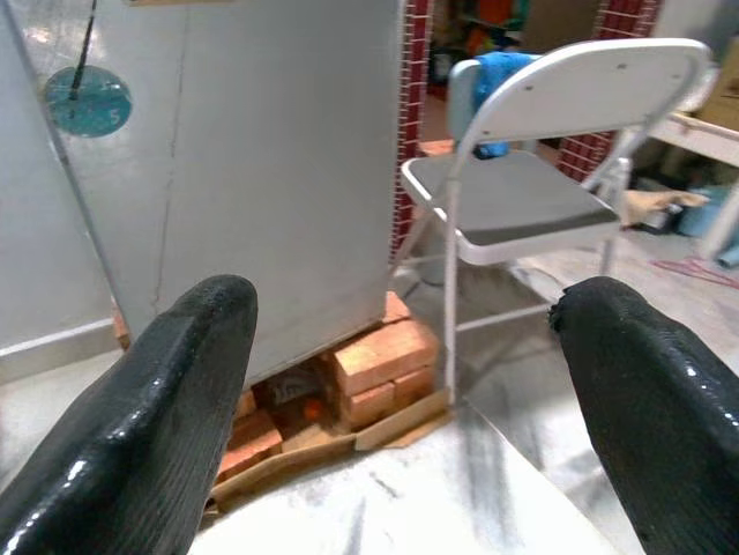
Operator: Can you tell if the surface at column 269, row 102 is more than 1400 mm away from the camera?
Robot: No.
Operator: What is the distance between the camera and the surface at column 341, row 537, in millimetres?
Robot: About 817 mm.
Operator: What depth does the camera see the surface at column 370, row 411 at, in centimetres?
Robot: About 93.1 cm.
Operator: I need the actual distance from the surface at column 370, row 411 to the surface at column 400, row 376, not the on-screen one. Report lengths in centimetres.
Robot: About 9.1 cm.
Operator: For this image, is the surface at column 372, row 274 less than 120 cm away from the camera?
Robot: Yes.
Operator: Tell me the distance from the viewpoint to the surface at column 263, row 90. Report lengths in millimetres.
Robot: About 570 mm.
